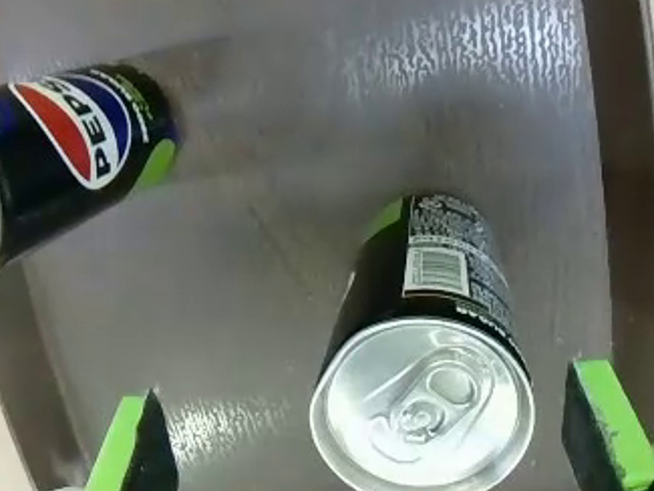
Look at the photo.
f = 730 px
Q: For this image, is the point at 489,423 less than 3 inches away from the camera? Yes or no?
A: no
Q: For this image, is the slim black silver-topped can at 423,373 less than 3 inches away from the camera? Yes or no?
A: no
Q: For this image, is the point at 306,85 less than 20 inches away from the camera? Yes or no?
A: yes
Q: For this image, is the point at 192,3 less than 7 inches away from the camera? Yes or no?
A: no
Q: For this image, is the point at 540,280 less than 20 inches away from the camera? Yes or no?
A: yes
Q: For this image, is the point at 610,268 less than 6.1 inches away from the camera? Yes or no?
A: no
